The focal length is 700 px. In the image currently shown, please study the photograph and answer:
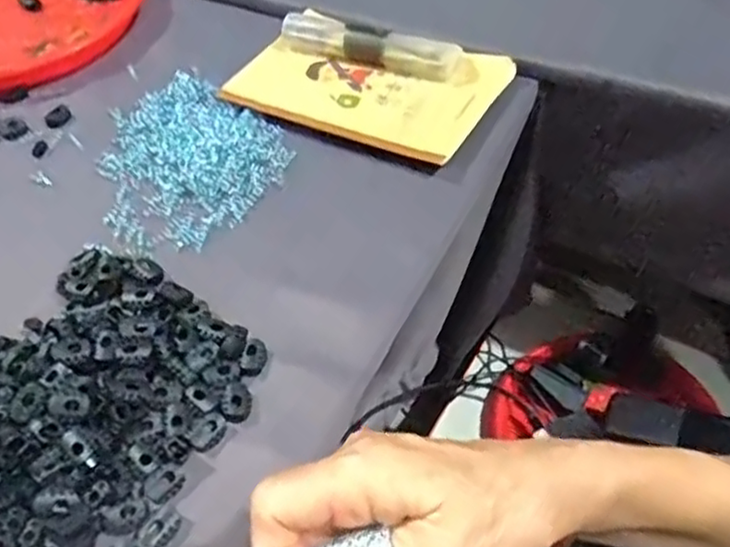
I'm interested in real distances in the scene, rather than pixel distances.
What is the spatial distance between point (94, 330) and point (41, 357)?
1.29 inches

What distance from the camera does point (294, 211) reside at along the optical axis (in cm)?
51.3

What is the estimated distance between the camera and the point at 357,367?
432 millimetres

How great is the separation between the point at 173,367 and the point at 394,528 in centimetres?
21.7

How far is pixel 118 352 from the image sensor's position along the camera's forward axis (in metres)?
0.414

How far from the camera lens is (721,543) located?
0.927 ft

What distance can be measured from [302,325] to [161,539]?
15.2 cm

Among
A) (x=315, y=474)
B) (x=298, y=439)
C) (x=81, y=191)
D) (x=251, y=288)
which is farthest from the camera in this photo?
(x=81, y=191)

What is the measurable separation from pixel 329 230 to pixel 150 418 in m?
0.187

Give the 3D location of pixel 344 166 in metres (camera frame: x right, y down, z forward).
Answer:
(-0.016, -0.083, 0.541)

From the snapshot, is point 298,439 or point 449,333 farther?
point 449,333

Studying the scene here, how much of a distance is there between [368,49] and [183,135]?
17.5 centimetres

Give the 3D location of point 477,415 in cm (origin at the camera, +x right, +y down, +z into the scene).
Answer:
(13.2, 16.6, 81.5)

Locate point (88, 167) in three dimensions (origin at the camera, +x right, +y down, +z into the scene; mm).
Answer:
(-220, -84, 554)

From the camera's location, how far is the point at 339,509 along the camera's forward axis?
237 mm

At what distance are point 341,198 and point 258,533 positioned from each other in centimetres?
31.8

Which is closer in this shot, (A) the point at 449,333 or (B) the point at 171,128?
(B) the point at 171,128

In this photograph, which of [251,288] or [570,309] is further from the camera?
[570,309]

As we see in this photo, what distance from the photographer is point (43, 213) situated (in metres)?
0.524

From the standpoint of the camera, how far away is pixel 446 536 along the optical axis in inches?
8.92

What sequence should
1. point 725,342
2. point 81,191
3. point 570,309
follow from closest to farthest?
point 81,191 → point 725,342 → point 570,309

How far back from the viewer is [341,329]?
45.0 centimetres

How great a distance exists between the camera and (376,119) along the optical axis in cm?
55.7
